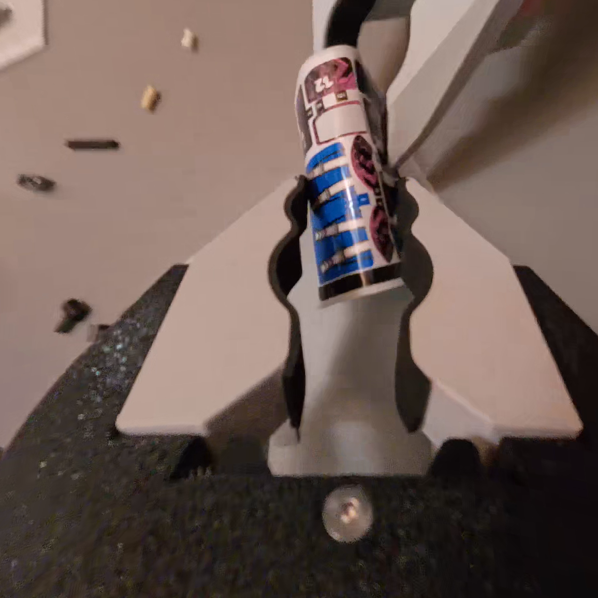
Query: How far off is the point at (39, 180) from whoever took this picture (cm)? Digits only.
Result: 22.8
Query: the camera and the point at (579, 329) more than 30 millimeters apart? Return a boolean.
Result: true
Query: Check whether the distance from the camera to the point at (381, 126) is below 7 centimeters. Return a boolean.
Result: false
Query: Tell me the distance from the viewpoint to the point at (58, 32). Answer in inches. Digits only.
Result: 9.9
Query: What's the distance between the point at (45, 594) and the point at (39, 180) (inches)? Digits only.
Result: 8.8
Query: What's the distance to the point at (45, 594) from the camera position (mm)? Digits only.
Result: 54
